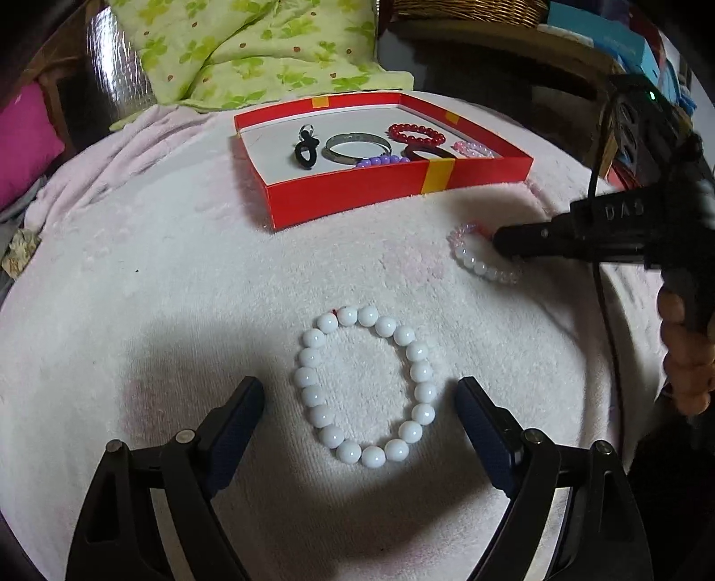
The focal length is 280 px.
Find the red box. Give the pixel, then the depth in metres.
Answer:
(349, 196), 0.169 metres

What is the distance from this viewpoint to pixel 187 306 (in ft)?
0.45

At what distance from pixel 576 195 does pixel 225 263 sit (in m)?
0.38

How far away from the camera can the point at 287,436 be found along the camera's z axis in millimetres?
101

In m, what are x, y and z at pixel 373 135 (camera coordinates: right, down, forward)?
(0.017, -0.171, 0.237)

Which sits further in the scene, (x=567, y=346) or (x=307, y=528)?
(x=567, y=346)

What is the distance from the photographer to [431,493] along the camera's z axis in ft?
0.29

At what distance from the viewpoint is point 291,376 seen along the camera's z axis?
0.12 meters

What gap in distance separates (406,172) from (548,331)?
13.6 cm

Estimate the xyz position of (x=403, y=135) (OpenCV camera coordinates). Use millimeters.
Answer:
(48, -179, 243)

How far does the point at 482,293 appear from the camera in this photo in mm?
140

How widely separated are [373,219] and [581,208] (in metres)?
0.13

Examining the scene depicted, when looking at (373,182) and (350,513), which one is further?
(373,182)

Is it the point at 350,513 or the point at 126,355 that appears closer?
the point at 350,513

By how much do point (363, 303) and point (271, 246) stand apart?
0.235 feet

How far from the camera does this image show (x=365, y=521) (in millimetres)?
82

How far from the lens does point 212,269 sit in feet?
0.51

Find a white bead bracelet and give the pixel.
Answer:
[313, 395]

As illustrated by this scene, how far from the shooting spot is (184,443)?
2.48 inches
